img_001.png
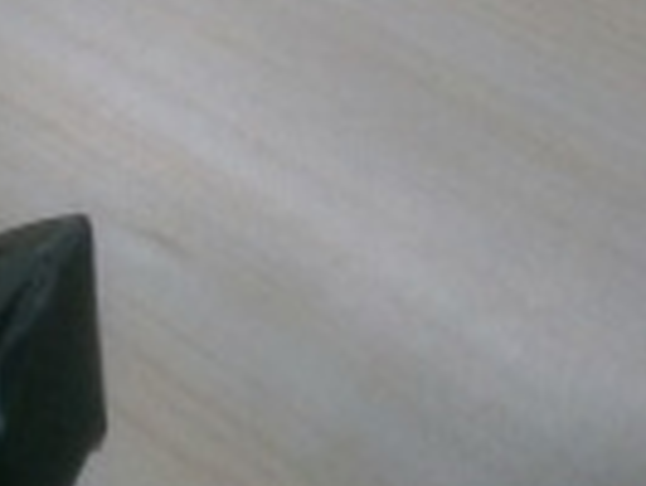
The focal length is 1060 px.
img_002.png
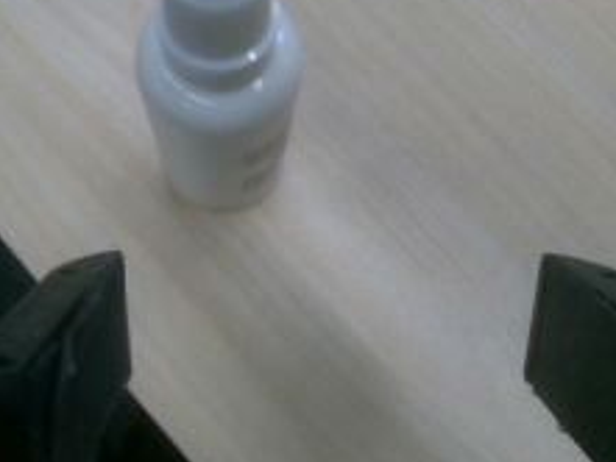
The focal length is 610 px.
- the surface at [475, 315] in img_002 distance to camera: 0.153 metres
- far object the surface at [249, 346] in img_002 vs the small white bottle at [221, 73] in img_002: the surface at [249, 346] in img_002
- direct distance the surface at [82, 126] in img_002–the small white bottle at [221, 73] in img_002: 0.070 metres
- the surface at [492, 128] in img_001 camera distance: 0.146 metres
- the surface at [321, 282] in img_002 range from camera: 0.150 metres
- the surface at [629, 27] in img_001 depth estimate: 0.150 metres
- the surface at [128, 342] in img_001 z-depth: 0.139 metres
